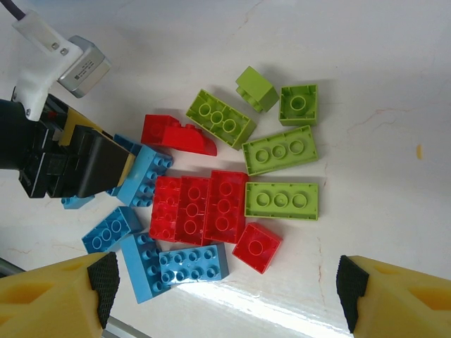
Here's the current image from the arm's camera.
Moving the lime green brick at [256, 89] over to the small blue brick at [121, 223] requires a horizontal shift in the frame to the left.
best vertical move in the frame to get closer to the lime green brick at [256, 89]: up
the on-screen vertical direction for getting the lime green brick at [256, 89] to the small blue brick at [121, 223] is down
